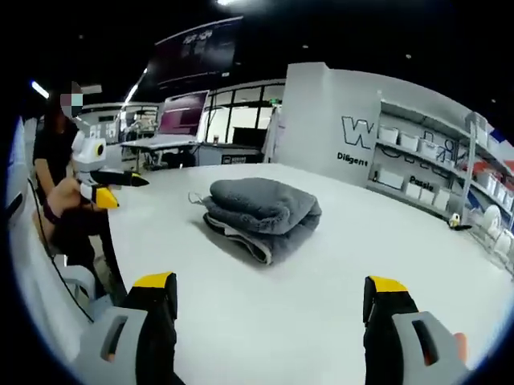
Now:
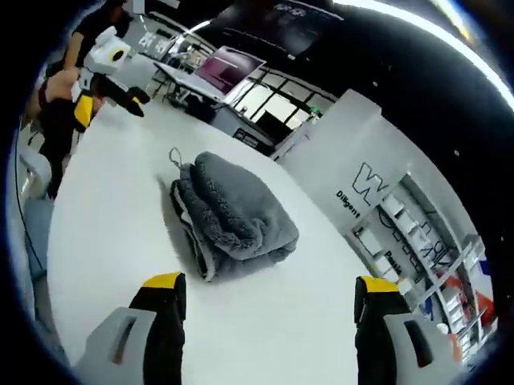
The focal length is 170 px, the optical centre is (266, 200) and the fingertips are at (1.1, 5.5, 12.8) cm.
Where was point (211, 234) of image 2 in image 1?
[253, 227]
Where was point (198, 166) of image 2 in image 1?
[215, 193]
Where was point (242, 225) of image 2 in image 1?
[269, 208]
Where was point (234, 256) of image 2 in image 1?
[276, 232]
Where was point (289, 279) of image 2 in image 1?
[332, 240]
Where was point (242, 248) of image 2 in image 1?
[278, 221]
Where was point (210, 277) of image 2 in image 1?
[269, 260]
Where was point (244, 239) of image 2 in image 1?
[276, 215]
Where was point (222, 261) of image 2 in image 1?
[272, 243]
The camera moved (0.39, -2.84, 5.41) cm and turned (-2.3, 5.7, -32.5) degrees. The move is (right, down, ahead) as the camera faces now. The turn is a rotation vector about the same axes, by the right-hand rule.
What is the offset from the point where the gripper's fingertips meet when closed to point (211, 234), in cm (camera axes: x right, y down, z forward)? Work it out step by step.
Match in image 1: (253, 227)
Lens distortion: too large to triangulate
Depth by eye ≈ 16.2 cm
Right of the camera ≈ -5.5 cm
Down from the camera ≈ 3.4 cm
Offset = (right, down, depth) − fingertips = (-5.5, 3.4, 16.2) − (1.1, 5.5, 12.8) = (-6.6, -2.1, 3.4) cm
If I closed now, would that point be between the fingertips? no
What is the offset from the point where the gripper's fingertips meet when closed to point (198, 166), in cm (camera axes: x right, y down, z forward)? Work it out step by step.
Match in image 1: (215, 193)
Lens distortion: too large to triangulate
Depth by eye ≈ 21.1 cm
Right of the camera ≈ -9.0 cm
Down from the camera ≈ -4.6 cm
Offset = (right, down, depth) − fingertips = (-9.0, -4.6, 21.1) − (1.1, 5.5, 12.8) = (-10.1, -10.1, 8.3) cm
If I closed now, would that point be between the fingertips? no
